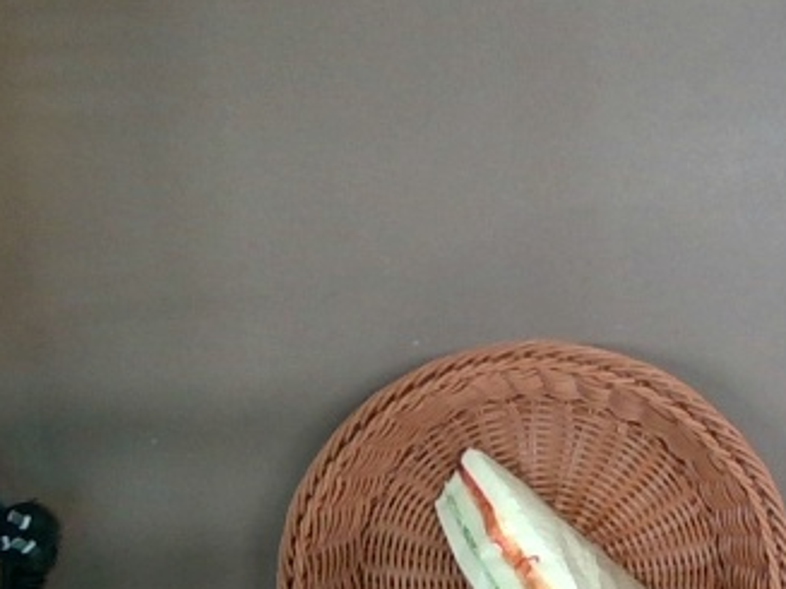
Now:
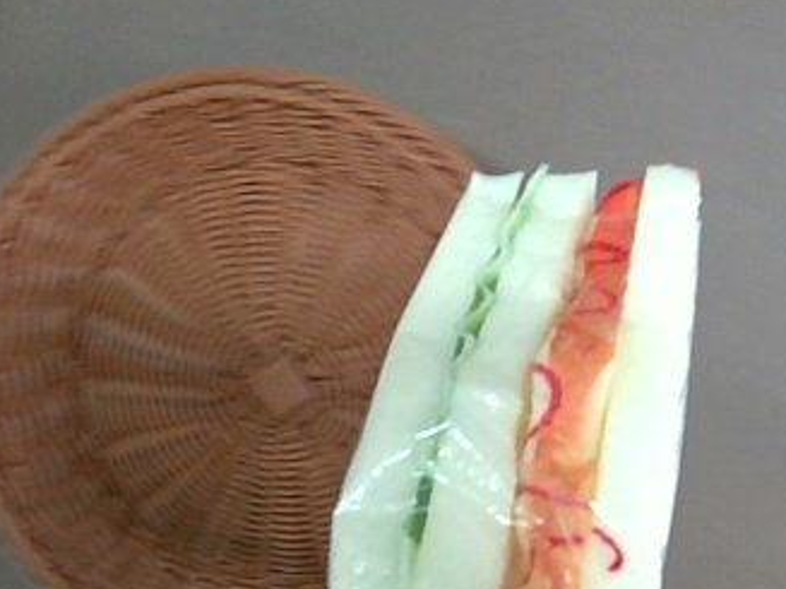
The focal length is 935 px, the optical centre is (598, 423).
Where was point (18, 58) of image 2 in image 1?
[255, 383]
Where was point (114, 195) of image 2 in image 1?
[372, 471]
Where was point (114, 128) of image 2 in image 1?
[371, 425]
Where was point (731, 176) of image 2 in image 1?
out of view
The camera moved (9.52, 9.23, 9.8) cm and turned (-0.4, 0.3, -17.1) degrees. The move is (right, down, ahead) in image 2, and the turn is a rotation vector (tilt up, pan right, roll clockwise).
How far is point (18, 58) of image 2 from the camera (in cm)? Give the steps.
Match in image 1: (255, 383)
Lens distortion: small
Without the rotation = (255, 383) rotated by (0.4, -0.3, 17.1) degrees = (277, 276)
Parallax in x = 277 − 18 = 259 px
Pixels from centre = 277 − 598 = -321 px
Depth = (focal length × move right − pixels from centre × move ahead) ÷ parallax = (935 × 9.52 − (-321) × 9.8) ÷ 259 = (8901.2 − (-3145.8)) ÷ 259 = 12047 ÷ 259 = 46.5 cm
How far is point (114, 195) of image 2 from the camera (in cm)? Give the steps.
Match in image 1: (372, 471)
Lens distortion: small
Without the rotation = (372, 471) rotated by (0.4, -0.3, 17.1) degrees = (364, 395)
Parallax in x = 364 − 114 = 250 px
Pixels from centre = 364 − 598 = -234 px
Depth = (focal length × move right − pixels from centre × move ahead) ÷ parallax = (935 × 9.52 − (-234) × 9.8) ÷ 250 = (8901.2 − (-2293.2)) ÷ 250 = 11194.4 ÷ 250 = 44.8 cm
